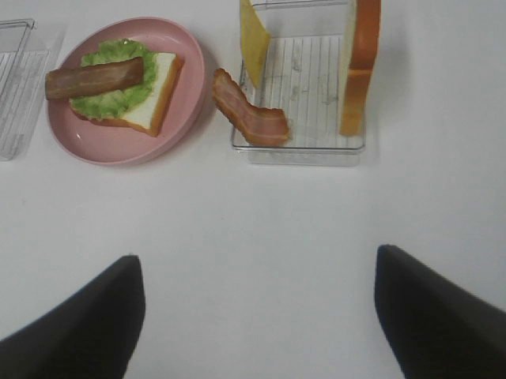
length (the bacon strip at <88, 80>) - 5 in.
